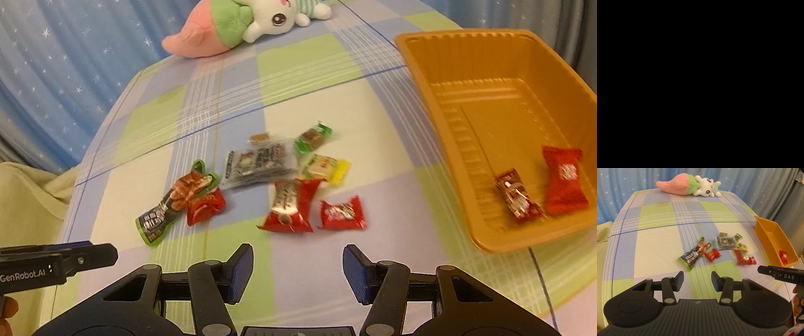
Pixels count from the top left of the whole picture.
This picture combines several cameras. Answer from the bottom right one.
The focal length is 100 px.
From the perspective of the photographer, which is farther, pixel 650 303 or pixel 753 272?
pixel 753 272

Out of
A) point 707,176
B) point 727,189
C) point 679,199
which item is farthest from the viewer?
point 727,189

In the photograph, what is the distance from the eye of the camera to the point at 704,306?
0.182ft

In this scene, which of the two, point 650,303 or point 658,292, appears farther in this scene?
point 658,292

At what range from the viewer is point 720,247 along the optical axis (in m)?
0.290

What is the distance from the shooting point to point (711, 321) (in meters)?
0.042

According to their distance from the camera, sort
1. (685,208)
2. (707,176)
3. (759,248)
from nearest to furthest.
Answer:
1. (759,248)
2. (685,208)
3. (707,176)

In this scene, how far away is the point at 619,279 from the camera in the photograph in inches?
7.48

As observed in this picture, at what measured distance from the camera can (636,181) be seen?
1.497 feet

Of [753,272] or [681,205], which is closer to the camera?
[753,272]

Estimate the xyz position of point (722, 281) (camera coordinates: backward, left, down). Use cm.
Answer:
(-9.9, -2.7, 3.5)

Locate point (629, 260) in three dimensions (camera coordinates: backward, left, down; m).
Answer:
(-0.229, 0.198, 0.029)

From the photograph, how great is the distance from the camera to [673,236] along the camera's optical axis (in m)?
0.306

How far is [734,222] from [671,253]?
31.1 cm

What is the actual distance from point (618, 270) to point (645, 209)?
0.293 metres

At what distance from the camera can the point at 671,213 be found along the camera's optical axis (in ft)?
1.211

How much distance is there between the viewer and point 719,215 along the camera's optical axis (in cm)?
41.9

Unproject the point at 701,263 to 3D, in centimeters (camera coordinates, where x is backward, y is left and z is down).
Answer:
(-26.7, -1.0, 3.7)

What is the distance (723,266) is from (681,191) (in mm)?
430

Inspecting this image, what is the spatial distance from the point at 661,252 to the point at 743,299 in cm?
25.0

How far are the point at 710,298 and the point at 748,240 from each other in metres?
0.278

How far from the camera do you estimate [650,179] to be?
1.634 ft

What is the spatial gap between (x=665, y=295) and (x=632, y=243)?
27.5cm
